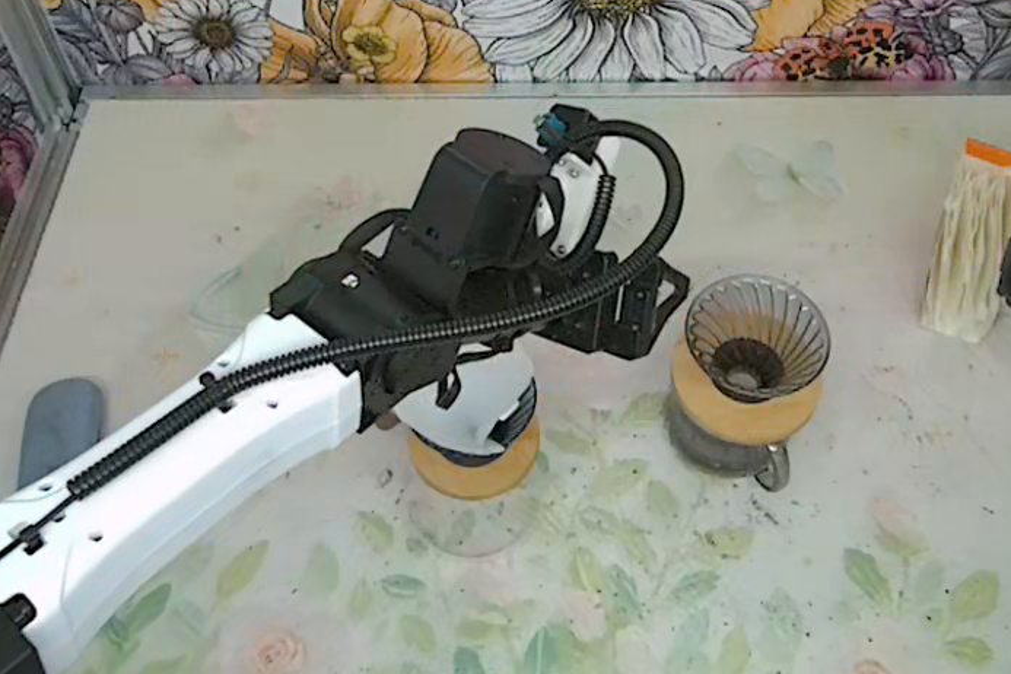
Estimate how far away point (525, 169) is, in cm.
60.0
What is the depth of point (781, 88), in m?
1.295
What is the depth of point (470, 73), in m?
1.263
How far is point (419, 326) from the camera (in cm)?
56.0
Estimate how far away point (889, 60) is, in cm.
126.8
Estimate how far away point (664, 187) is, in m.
0.596
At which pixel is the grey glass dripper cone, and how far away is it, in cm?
(766, 340), 89.7 cm
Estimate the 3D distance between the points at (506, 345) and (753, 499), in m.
0.365
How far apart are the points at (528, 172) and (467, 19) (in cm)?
64.0
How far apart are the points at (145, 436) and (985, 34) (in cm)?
104.1
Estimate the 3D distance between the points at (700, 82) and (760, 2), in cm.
12.9
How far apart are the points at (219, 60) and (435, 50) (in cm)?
24.5
